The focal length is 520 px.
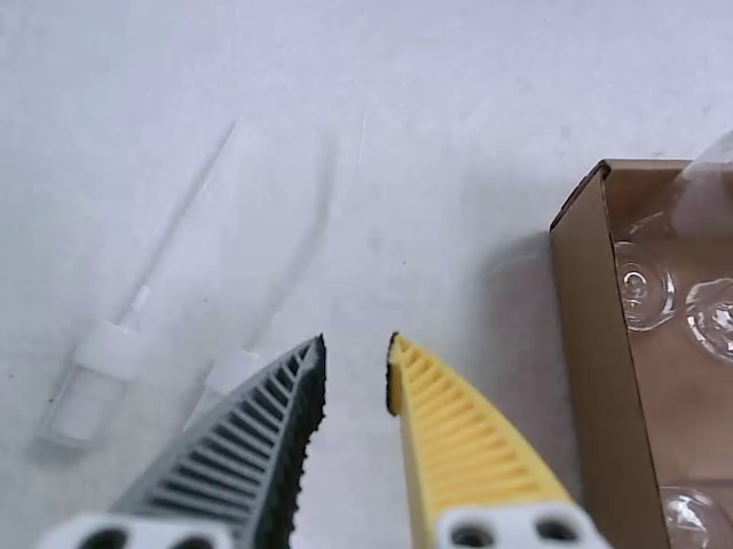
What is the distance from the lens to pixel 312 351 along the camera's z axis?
0.123 m

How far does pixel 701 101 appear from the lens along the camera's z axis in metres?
0.268

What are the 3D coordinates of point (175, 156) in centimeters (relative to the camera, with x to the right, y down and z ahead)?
(-8.7, -5.5, 23.8)

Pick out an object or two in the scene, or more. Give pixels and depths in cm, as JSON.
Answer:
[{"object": "box", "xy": [590, 344], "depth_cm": 18.7}]

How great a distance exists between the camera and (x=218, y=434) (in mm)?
94

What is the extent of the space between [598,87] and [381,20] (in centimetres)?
11.9

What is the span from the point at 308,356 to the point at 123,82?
20.4cm

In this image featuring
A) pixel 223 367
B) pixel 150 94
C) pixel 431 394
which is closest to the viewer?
pixel 431 394

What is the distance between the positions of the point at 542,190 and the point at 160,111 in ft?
0.603

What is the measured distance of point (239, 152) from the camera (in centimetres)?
24.1

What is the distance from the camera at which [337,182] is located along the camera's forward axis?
23.7 centimetres

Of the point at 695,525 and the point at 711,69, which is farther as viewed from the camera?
the point at 711,69

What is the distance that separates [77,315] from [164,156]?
0.264 ft

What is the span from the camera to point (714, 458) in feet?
0.640

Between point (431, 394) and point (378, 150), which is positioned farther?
point (378, 150)

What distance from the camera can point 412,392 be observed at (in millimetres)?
109

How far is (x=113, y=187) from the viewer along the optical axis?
0.229m

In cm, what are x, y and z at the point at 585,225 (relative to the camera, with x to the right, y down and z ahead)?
(8.2, -1.9, 19.4)
